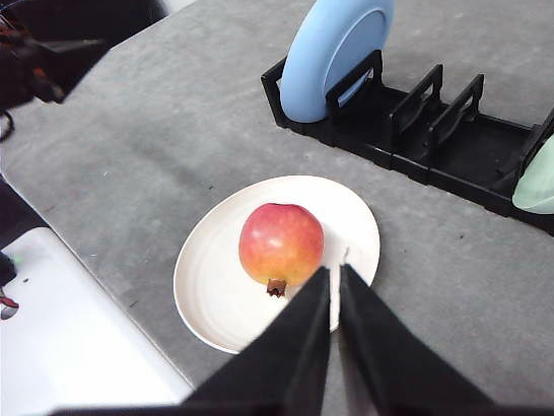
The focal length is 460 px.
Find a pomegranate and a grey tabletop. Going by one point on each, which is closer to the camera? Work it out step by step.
Pomegranate: pixel (280, 245), depth ≈ 39.2 cm
Grey tabletop: pixel (184, 101), depth ≈ 70.5 cm
Compare the depths: 39.2 < 70.5
Closer: pomegranate
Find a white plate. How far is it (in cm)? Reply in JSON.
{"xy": [219, 309], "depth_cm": 42.6}
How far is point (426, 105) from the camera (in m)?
0.555
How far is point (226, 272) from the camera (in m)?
0.457
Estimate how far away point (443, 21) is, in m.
0.734
